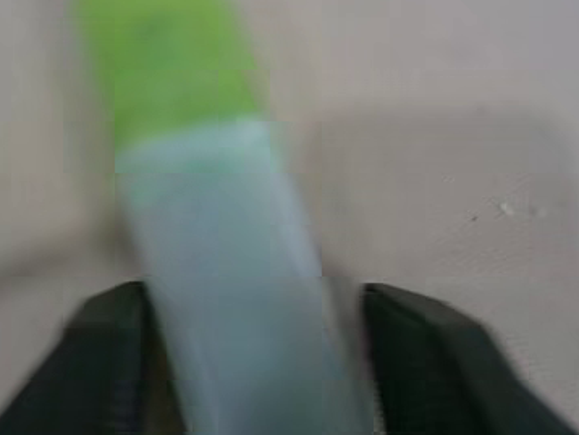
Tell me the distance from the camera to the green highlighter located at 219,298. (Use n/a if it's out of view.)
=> 8.9cm
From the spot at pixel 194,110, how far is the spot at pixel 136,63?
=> 1.3cm
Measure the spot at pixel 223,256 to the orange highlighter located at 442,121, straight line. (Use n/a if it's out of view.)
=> n/a
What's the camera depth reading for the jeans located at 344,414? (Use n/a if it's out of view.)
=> n/a
